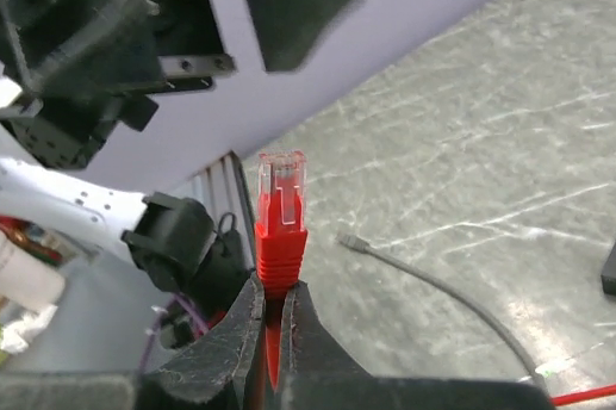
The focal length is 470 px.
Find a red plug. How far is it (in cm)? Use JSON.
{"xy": [280, 231], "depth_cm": 12.7}
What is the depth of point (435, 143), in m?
0.553
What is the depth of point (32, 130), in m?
0.332
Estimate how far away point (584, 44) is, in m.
0.527
